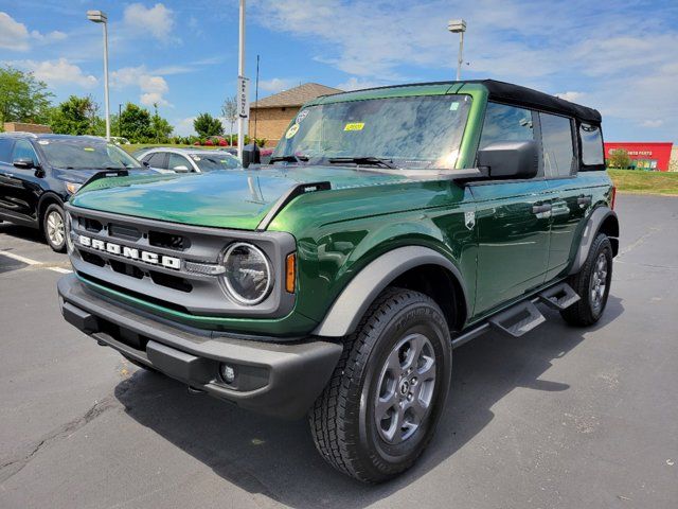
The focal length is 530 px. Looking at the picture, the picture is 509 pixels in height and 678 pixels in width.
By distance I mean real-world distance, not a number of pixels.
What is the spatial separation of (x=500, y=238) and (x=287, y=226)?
1676mm

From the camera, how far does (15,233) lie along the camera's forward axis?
32.2 ft

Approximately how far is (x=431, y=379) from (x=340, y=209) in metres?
1.04

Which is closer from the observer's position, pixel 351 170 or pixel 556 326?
pixel 351 170

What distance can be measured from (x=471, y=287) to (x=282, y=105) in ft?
153

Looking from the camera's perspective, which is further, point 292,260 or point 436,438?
point 436,438

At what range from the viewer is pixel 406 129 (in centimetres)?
331

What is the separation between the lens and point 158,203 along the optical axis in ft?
7.86

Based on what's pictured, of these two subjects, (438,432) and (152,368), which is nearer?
(152,368)

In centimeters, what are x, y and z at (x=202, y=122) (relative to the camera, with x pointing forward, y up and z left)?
(5925, 1466, 1513)

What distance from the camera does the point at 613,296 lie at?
21.0 ft

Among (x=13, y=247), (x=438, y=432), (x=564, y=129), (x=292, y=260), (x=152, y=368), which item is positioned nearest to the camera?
(x=292, y=260)

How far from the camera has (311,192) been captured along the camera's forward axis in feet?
7.26

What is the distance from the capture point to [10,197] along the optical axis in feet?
28.5

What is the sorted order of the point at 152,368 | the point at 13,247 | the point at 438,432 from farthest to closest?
the point at 13,247
the point at 438,432
the point at 152,368

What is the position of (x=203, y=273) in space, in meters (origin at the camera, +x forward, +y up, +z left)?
(2.15, -0.07, 0.55)

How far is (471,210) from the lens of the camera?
2977mm

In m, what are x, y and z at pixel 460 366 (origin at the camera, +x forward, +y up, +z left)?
(4.02, -0.84, -0.91)

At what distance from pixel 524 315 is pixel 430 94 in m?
1.62

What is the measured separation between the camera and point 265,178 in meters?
2.78

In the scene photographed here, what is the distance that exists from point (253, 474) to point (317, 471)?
31 centimetres

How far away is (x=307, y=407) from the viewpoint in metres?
2.16

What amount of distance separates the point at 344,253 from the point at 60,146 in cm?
798
